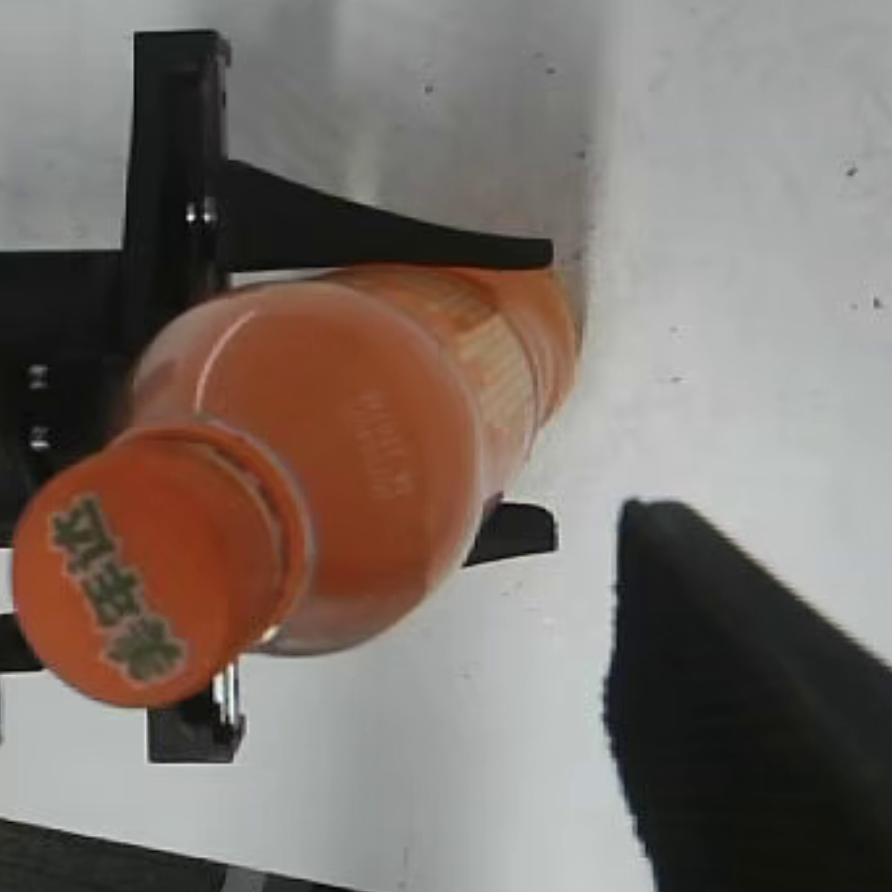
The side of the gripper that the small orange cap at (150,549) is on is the left.
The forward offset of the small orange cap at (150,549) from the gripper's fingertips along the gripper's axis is 1.9 cm.
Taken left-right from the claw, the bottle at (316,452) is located 0.2 cm to the right.
